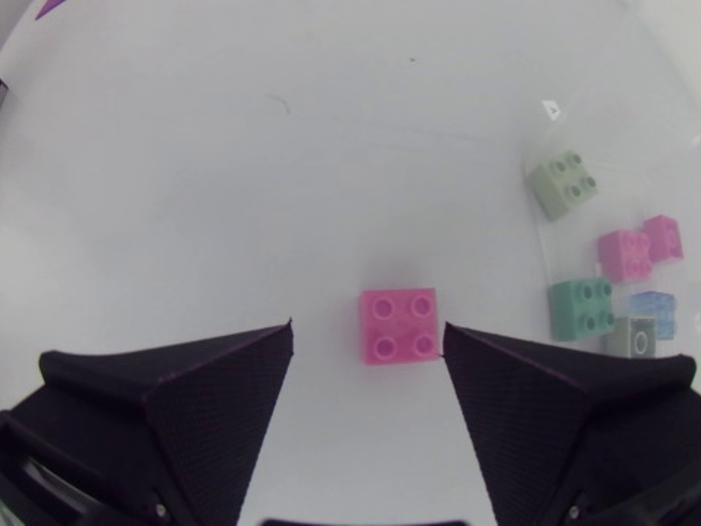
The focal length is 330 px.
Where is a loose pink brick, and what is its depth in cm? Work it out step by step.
Location: (400, 325)
Endpoints: (397, 290), (400, 363)
Size in pixels = sqrt((400 - 397)**2 + (363 - 290)**2) = 73 px
Actual size ~ 3.0 cm
Depth = focal length * actual size / size in pixels = 330 * 3.0 / 73 = 13.6 cm
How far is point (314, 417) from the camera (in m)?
0.136
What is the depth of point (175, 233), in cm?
14.8
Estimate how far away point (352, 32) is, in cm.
19.7
